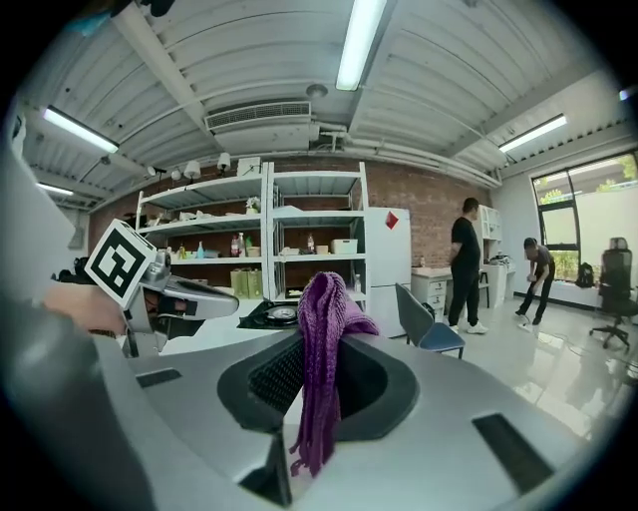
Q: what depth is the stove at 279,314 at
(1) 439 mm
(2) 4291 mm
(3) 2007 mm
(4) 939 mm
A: 1
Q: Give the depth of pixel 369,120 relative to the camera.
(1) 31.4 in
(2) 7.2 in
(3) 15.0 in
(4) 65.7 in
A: 4
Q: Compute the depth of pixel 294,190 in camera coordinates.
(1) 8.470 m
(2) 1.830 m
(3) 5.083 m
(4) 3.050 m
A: 2
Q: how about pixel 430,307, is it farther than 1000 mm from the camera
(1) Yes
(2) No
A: 1
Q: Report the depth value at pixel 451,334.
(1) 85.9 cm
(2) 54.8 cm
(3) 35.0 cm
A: 1
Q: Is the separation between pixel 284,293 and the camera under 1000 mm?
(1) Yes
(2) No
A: 2
